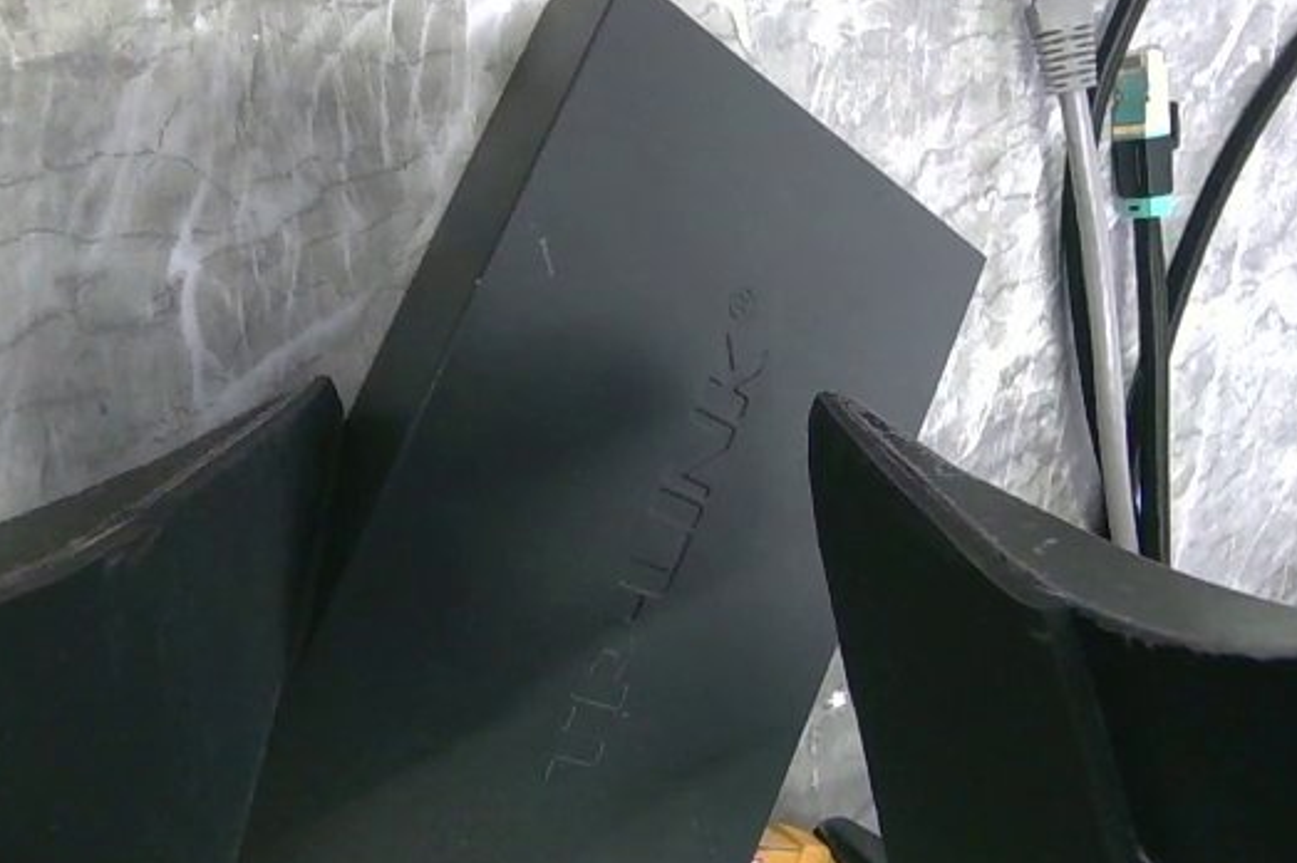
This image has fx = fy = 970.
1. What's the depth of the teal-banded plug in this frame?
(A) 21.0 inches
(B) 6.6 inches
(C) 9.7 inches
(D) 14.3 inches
(C)
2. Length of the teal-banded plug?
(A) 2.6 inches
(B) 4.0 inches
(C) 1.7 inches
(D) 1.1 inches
(C)
